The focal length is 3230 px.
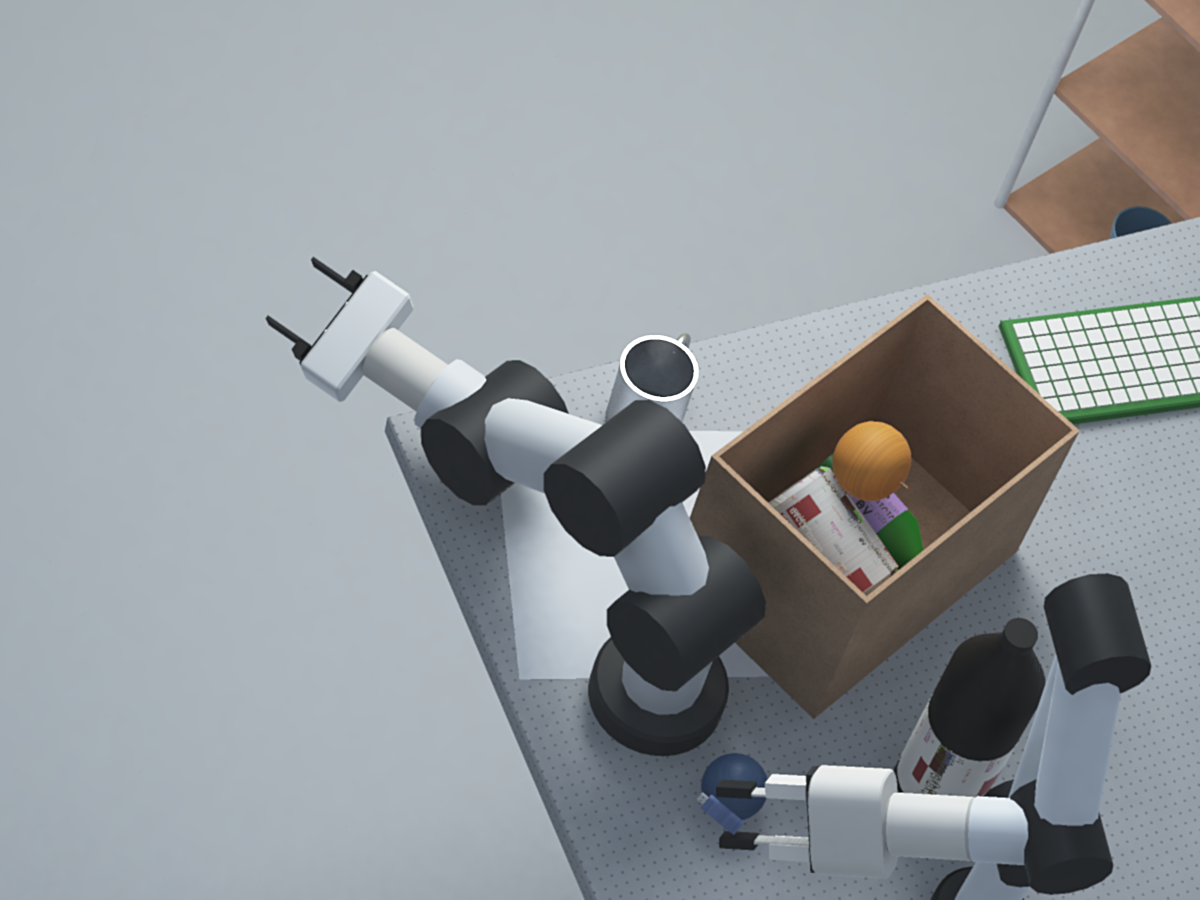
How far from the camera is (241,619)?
3.91 m

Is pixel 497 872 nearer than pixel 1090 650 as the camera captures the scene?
No

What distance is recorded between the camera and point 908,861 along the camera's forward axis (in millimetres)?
3012

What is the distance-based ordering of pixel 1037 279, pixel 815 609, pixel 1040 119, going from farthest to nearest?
pixel 1040 119
pixel 1037 279
pixel 815 609

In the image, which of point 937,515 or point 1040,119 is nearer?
point 937,515

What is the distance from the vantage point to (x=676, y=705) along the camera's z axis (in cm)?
300.2

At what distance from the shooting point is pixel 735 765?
9.733 ft

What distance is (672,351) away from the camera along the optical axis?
3.19 meters

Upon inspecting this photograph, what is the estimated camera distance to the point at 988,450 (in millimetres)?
3157

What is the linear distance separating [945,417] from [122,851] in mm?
1150

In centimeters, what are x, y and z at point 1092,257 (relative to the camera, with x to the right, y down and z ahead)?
(52.6, -20.5, 344.7)

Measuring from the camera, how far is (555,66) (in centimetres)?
446.5

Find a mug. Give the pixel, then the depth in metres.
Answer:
(655, 375), 3.229 metres

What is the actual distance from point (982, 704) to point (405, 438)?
2.203 feet

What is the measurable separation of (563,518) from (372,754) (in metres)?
1.03

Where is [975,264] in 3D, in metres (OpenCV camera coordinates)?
(0.511, -0.252, 4.395)

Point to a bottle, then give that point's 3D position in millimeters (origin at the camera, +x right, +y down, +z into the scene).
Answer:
[974, 715], at (330, 234, 2844)

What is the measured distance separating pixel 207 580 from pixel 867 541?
3.798ft

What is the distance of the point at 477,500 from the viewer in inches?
121.27
